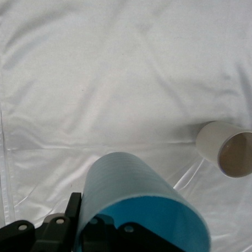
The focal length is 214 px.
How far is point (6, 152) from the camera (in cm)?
44.6
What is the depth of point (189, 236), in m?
0.14
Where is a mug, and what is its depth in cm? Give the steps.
Location: (231, 153)
Endpoints: (222, 172), (238, 127)
Span in the image = √((238 - 222)² + (172 - 127)²) = 48 px
Actual span ≈ 8.7 cm
Distance = focal length × actual span / span in the image = 214 × 8.7 / 48 = 38.8 cm
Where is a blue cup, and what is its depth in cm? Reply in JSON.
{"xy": [132, 189], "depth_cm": 11.5}
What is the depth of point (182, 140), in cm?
46.3
